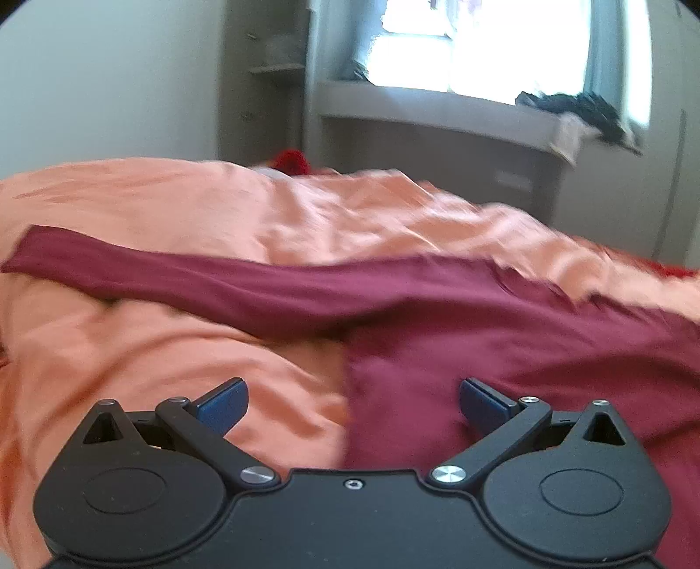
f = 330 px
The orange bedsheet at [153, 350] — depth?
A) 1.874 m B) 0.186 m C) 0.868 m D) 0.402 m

B

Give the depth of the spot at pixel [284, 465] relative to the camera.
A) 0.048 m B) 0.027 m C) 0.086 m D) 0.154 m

D

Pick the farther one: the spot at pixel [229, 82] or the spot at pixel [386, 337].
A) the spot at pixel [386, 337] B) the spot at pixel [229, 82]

B

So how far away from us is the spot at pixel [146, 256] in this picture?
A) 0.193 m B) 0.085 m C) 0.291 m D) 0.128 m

C

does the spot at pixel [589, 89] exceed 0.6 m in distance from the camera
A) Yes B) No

A

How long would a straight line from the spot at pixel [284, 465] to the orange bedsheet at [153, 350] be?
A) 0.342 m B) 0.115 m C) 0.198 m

B

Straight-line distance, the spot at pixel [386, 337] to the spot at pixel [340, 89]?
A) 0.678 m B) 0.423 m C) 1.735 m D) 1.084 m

C

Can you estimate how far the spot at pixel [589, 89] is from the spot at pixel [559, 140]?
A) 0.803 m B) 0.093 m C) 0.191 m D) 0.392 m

A

